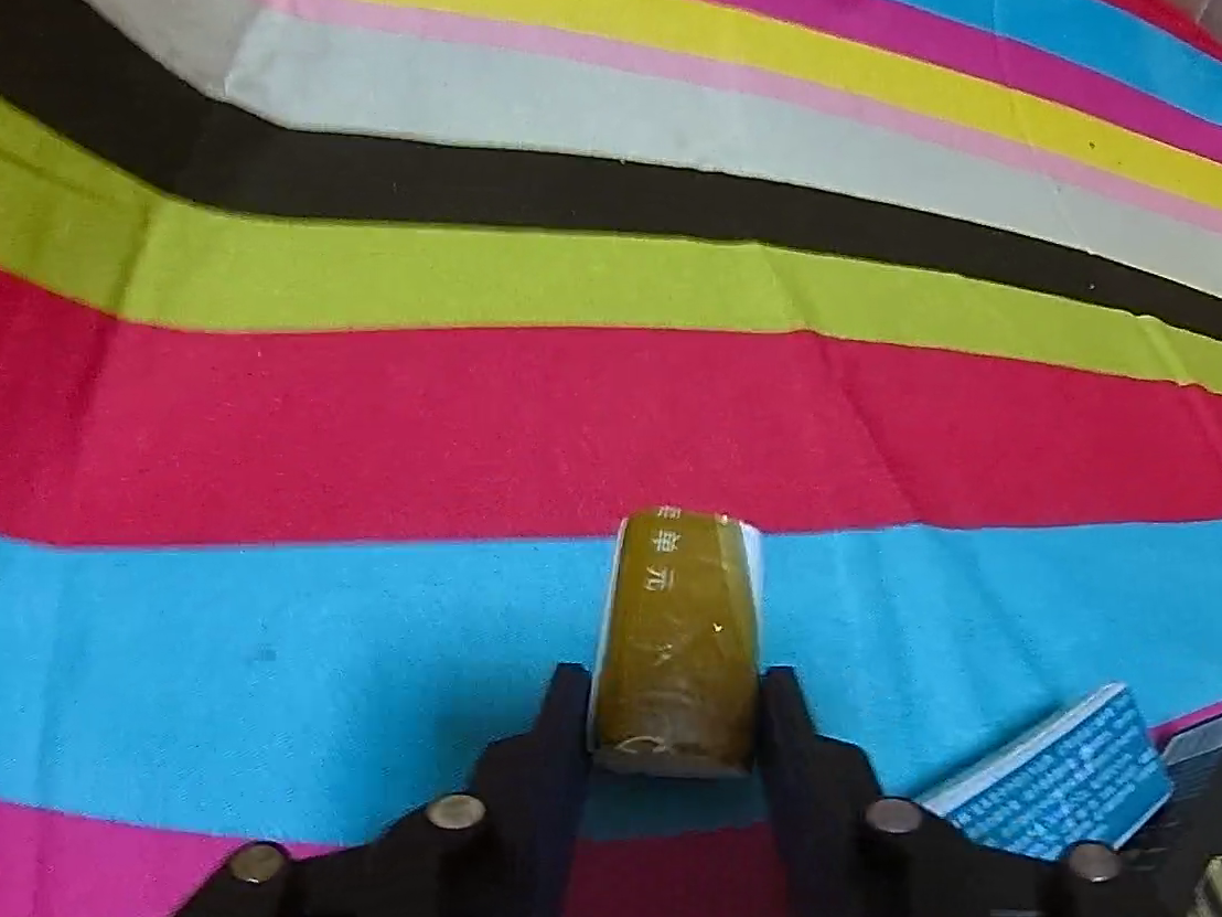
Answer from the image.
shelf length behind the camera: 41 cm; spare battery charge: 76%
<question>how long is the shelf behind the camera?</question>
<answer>it's 41 cm long</answer>
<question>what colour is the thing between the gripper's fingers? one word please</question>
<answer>brown</answer>
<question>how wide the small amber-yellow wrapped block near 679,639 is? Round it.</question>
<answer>3 centimetres</answer>
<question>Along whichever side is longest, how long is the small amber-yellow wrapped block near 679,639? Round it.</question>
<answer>5 centimetres</answer>
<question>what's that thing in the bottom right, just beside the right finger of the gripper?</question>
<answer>it's a small blue box-like item with lots of pale text printed on it.</answer>
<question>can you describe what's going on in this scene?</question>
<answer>a dark two-fingered gripper is positioned over a cloth with bright stripes in colours like blue, red, green, black and yellow. there's a small brownish-yellow item with white characters on it between its fingers. a blue item covered in pale text and some dark object sit off to the lower right.</answer>
